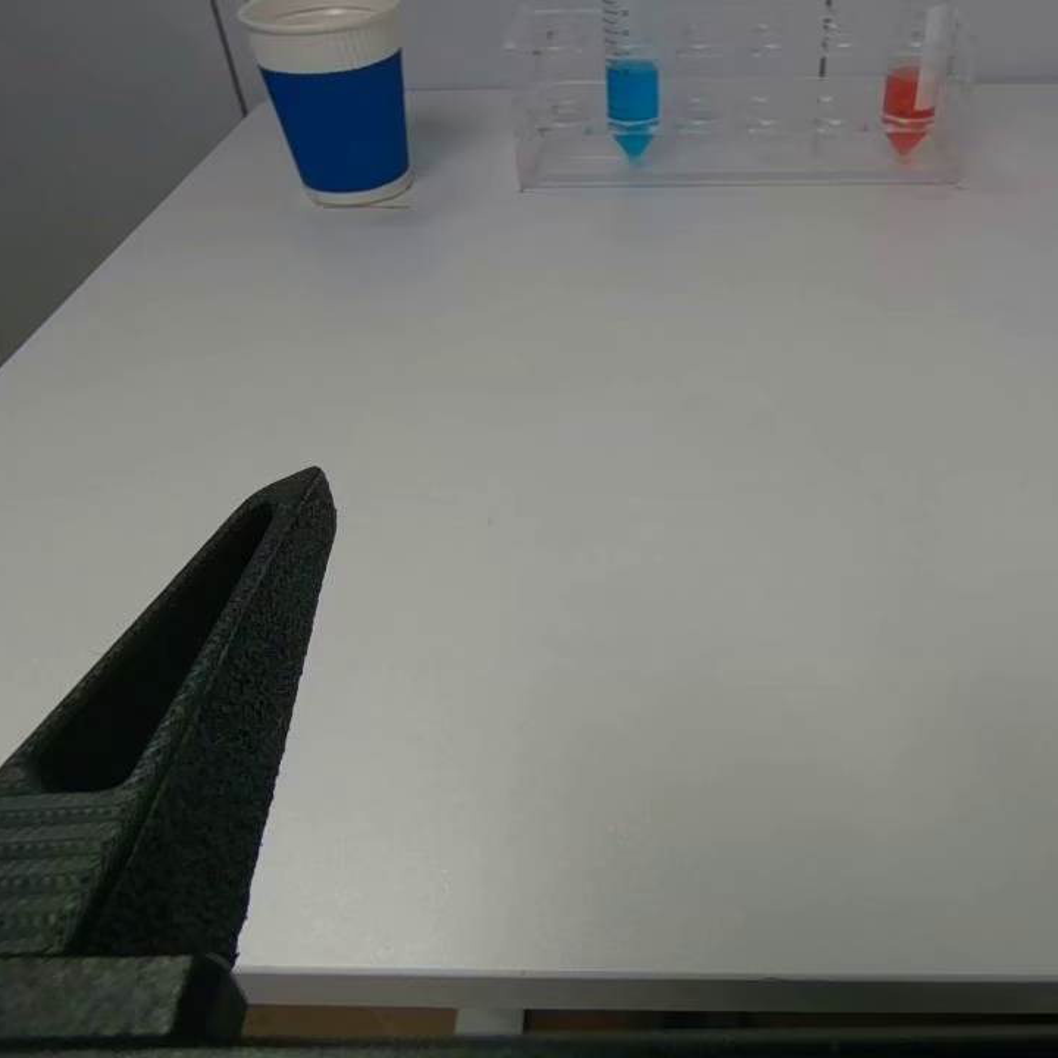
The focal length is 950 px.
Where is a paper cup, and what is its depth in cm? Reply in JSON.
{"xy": [329, 53], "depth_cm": 44.8}
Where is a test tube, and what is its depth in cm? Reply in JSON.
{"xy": [623, 46], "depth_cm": 50.2}
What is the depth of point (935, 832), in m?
0.226
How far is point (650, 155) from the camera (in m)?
0.523
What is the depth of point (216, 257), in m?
0.461
